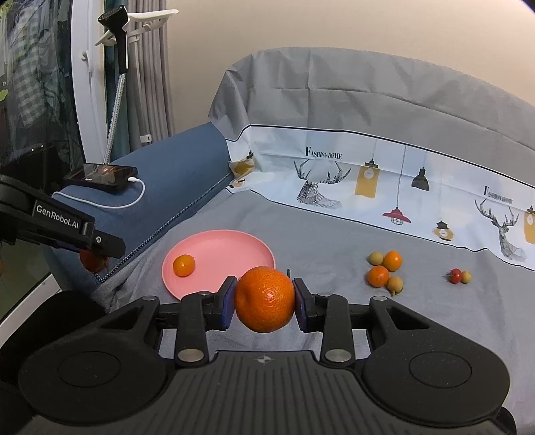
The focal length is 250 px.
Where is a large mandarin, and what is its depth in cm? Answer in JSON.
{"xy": [265, 298], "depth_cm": 11.3}
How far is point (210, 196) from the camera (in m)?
0.644
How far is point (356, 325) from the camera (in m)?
0.088
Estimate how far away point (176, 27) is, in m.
0.816
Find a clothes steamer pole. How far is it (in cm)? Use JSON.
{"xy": [117, 97], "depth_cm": 65.9}
